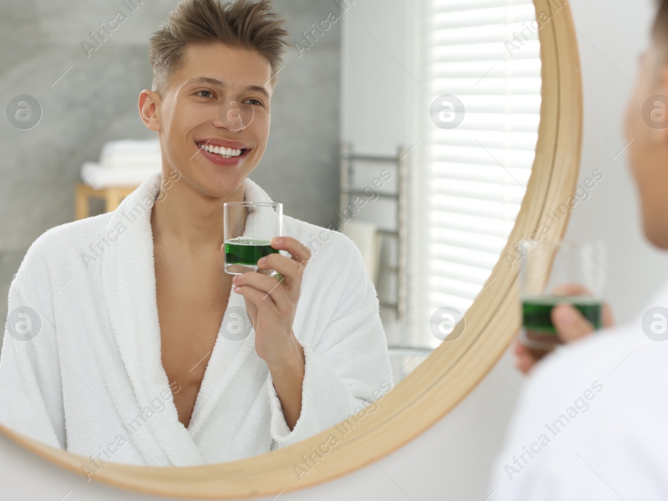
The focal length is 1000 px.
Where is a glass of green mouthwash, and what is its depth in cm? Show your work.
Pixel: (559, 286)
Edge pixels: (526, 345), (583, 242)
Apparent span = sqrt((583 - 526)^2 + (345 - 242)^2) = 118 px
Real span: about 10.3 cm
Depth = focal length * real span / apparent span = 1000 * 10.3 / 118 = 87.3 cm
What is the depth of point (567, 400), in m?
0.722
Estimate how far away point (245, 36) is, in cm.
122.6
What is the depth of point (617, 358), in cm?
71.8
